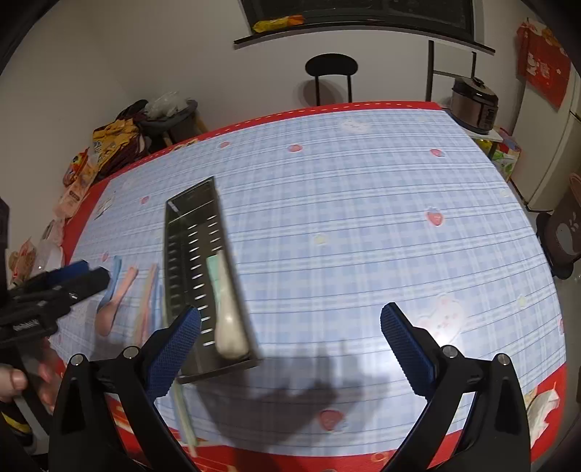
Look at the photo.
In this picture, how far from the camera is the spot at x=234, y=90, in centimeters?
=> 101.7 cm
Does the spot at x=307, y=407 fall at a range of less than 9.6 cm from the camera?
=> No
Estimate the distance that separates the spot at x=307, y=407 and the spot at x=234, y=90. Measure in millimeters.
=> 1352 mm
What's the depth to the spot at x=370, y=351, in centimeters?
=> 19.4 cm
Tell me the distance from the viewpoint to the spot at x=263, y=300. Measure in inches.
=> 9.9 in
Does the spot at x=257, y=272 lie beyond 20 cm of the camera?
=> Yes
